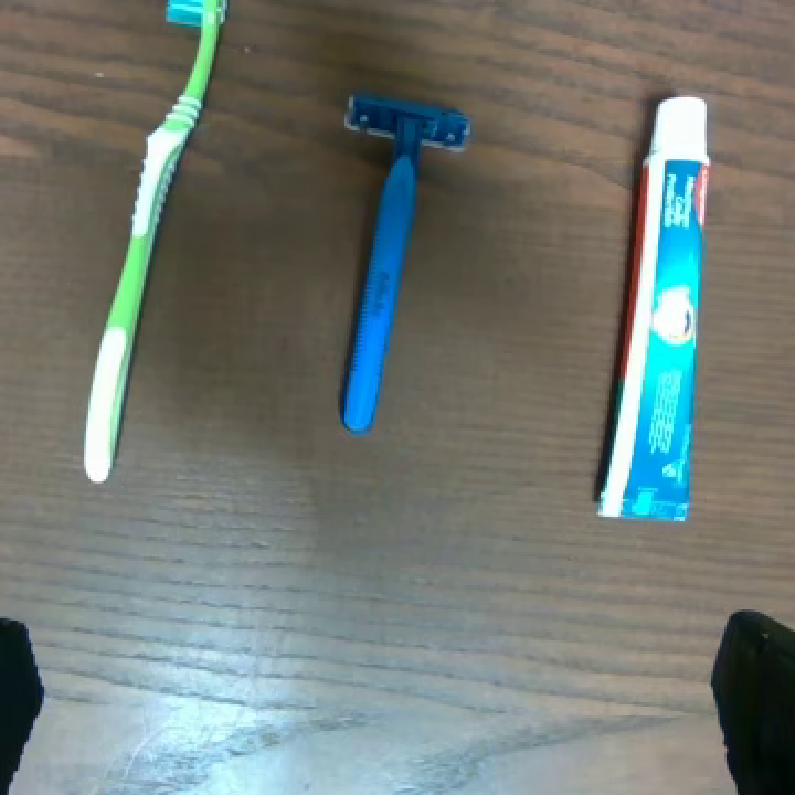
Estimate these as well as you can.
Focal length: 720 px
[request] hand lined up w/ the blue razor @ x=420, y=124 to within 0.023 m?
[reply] Nope
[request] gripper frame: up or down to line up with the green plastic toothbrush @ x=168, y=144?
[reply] up
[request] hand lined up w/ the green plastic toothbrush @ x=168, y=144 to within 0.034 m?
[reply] Nope
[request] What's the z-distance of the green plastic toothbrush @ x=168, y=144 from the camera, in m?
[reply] 0.236
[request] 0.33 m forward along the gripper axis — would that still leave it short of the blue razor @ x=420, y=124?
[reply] Nope
